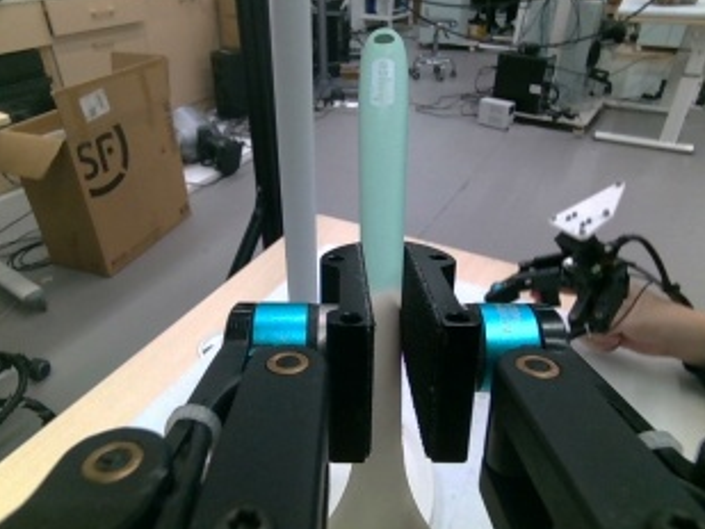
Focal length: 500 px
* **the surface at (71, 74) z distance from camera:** 234.6 cm.
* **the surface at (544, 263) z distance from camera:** 55.0 cm.
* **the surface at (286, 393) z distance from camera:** 6.0 cm.
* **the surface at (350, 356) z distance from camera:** 7.5 cm.
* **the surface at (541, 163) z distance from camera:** 260.6 cm.
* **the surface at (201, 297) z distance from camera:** 164.5 cm.
